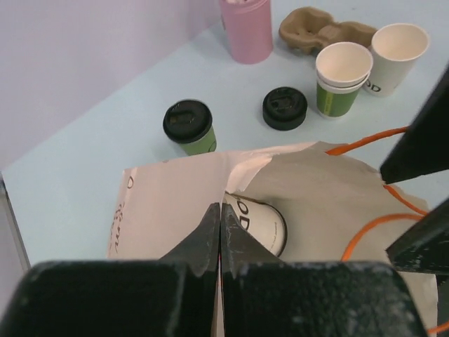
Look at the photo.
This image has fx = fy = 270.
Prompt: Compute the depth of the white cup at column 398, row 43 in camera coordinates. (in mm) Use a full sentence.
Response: The distance between the lens and the white cup at column 398, row 43 is 490 mm.

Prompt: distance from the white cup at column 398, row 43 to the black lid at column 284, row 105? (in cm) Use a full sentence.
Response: The actual distance between the white cup at column 398, row 43 and the black lid at column 284, row 105 is close to 22.9 cm.

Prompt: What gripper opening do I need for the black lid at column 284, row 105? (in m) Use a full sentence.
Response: A grasp on the black lid at column 284, row 105 requires a jaw opening of about 0.086 m.

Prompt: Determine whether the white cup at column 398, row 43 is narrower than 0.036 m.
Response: No.

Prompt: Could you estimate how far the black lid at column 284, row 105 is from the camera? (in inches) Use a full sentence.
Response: In camera coordinates, the black lid at column 284, row 105 has a depth of 21.2 in.

